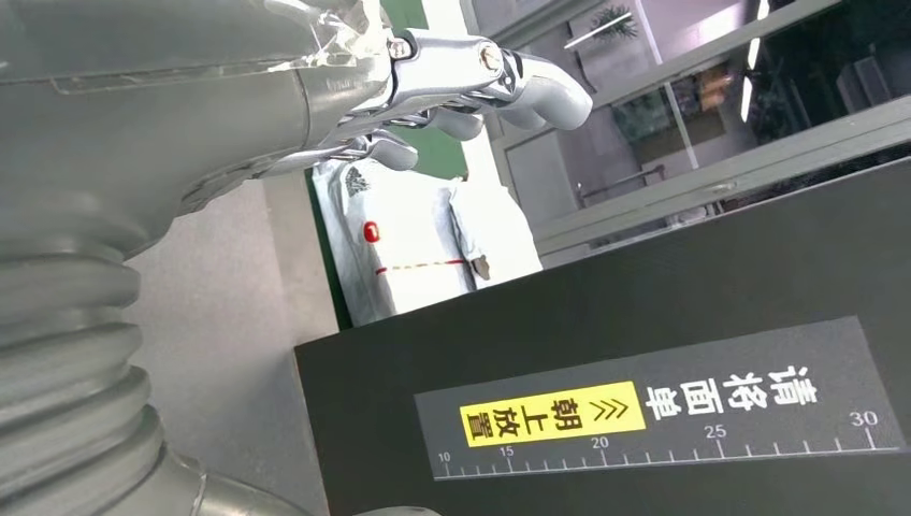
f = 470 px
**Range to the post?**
0.190m

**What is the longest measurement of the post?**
0.193m

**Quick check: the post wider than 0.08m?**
No

